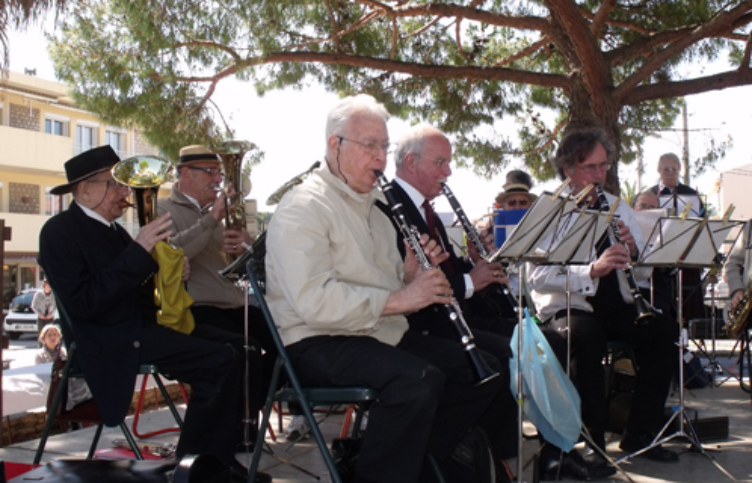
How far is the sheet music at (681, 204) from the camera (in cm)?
597.3
